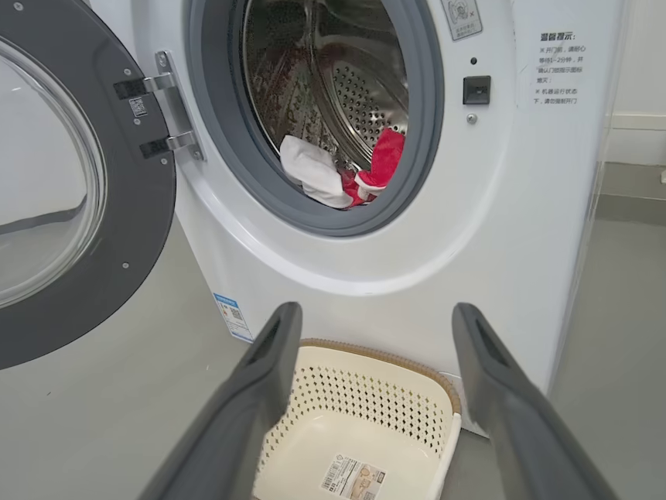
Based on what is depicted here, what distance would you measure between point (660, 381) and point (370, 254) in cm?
48.9

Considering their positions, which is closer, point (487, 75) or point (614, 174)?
point (487, 75)

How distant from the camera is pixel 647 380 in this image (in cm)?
51.1

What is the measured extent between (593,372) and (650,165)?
770mm

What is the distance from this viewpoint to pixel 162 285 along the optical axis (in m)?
1.07

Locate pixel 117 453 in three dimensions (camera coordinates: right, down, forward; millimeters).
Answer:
(-347, 326, 600)

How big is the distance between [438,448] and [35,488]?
618 millimetres

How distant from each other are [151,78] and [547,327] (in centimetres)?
51.7

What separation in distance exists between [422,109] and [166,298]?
889mm

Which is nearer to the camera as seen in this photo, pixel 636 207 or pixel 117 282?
pixel 117 282

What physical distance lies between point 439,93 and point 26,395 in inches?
37.18

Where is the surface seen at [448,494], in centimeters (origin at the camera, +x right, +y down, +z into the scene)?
(14.3, 30.7, 43.7)

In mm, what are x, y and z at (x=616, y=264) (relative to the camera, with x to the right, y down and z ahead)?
(612, 29, 766)

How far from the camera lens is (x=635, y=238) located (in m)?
0.84

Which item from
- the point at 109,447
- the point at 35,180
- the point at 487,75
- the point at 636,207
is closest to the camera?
the point at 487,75

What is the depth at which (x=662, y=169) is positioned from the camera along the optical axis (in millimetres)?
957

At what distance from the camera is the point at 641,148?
3.195ft

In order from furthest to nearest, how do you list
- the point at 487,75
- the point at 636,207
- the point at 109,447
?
the point at 636,207, the point at 109,447, the point at 487,75

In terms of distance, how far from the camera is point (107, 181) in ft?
1.55

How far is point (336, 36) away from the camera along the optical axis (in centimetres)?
71.6

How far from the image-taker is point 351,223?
0.44 m

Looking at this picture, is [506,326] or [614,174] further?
[614,174]

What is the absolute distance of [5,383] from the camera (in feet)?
2.68
